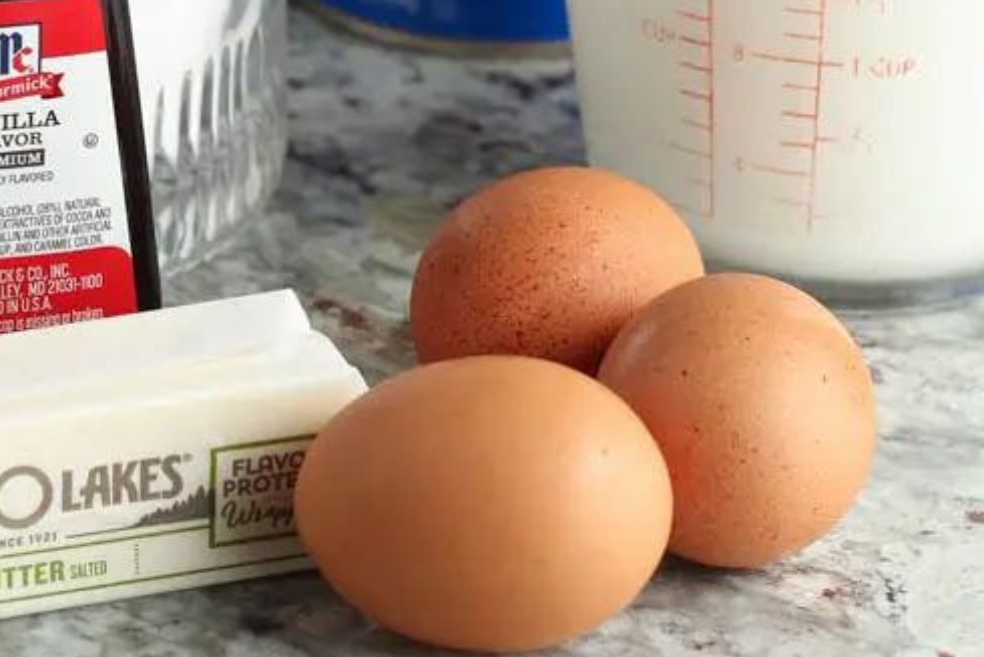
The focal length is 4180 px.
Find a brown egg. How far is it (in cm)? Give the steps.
Pixel: (486, 503)
Opposite edges: (294, 503), (667, 507)
Apparent size = sqrt((667 - 294)^2 + (507 - 503)^2) = 373 px
Actual size: about 5.7 cm
Depth = focal length * actual size / apparent size = 4180 * 5.7 / 373 = 63.9 cm
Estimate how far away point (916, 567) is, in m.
0.69
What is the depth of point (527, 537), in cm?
63.5
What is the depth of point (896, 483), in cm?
71.6
